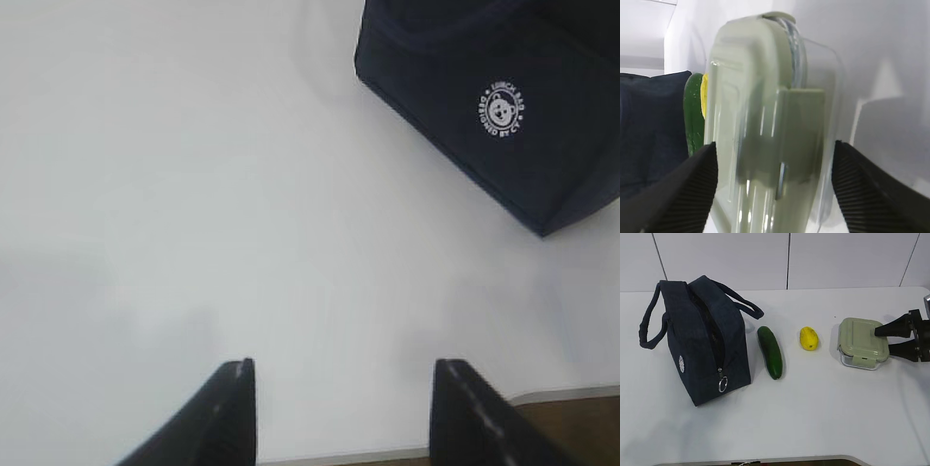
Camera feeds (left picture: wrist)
The axial distance from the jaws to the lunch bag at [547, 89] is 21.6 cm.
In the gripper frame, the vertical correction needed to align with the lunch bag at [547, 89] is 4.3 cm up.
The side-to-side move that centers the gripper on the lunch bag at [547, 89] is 10.7 cm to the right.
